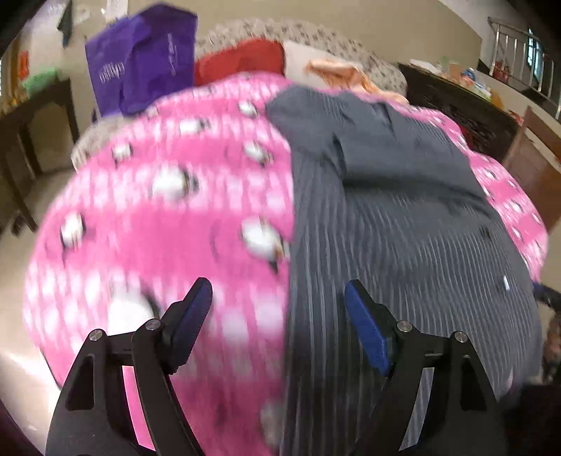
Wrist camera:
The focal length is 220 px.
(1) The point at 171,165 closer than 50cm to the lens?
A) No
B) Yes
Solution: B)
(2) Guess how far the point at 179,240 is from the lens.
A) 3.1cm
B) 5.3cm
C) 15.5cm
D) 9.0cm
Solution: C)
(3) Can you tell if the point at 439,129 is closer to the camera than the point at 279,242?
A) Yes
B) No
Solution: B)
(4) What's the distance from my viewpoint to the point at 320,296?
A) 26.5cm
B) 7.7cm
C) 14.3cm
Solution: C)
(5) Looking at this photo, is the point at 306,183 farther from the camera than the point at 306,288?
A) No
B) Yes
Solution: B)
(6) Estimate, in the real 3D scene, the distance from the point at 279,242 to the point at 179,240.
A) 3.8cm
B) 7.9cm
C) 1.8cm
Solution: B)
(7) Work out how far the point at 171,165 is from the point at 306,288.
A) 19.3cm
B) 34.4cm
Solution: A)
